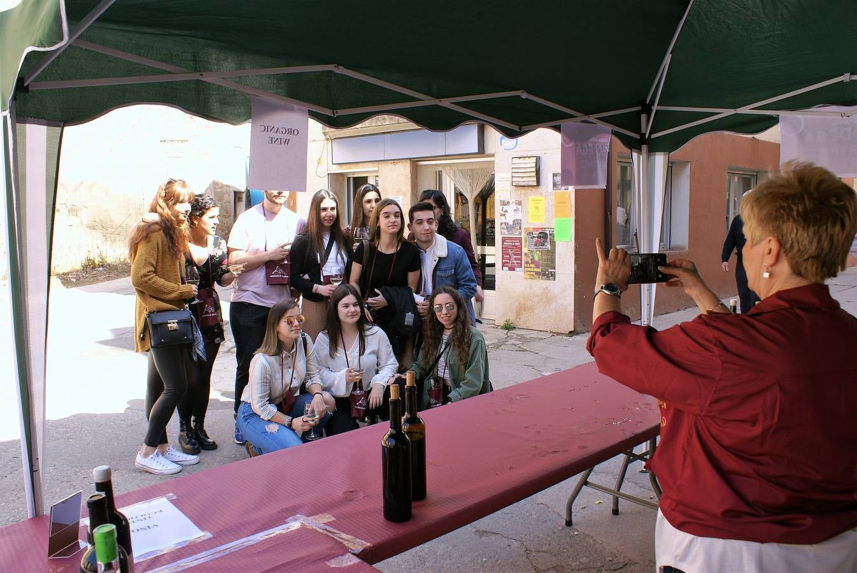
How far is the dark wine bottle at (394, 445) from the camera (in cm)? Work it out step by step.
Edge pixels: (393, 384), (398, 522)
True span ≈ 38.2 cm
Apparent span = √((398 - 393)² + (522 - 384)²) = 138 px
Focal length ≈ 630 px
Depth = focal length · true span / apparent span = 630 · 38.2 / 138 = 174.4 cm
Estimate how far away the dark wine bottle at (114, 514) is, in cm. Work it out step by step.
Edge pixels: (101, 465), (132, 559)
True span ≈ 21.3 cm
Apparent span = √((132 - 101)² + (559 - 465)²) = 99 px
Depth = focal length · true span / apparent span = 630 · 21.3 / 99 = 135.5 cm
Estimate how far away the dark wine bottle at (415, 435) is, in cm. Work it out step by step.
Edge pixels: (410, 370), (416, 501)
True span ≈ 38.8 cm
Apparent span = √((416 - 410)² + (501 - 370)²) = 131 px
Depth = focal length · true span / apparent span = 630 · 38.8 / 131 = 186.6 cm
